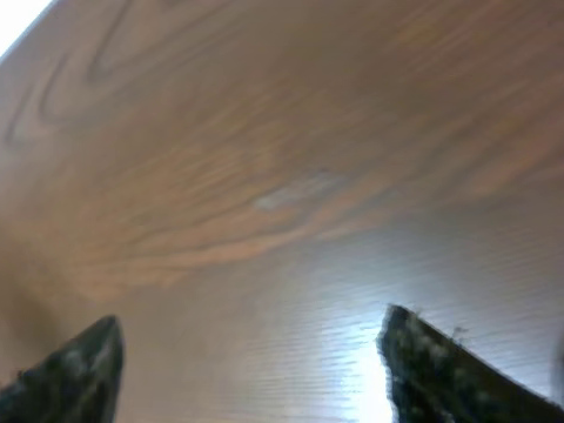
(1) how far away is the spot at pixel x=290, y=175 from the spot at pixel x=145, y=209
I need it in centimeters.
Solution: 17.6 cm
(2) what depth is the spot at pixel x=206, y=69 at
I need it in centimeters.
Solution: 34.7 cm
(3) Would you say the spot at pixel x=442, y=60 is behind the spot at pixel x=290, y=175, depth-wise, from the camera's view? (yes/no)
Solution: No
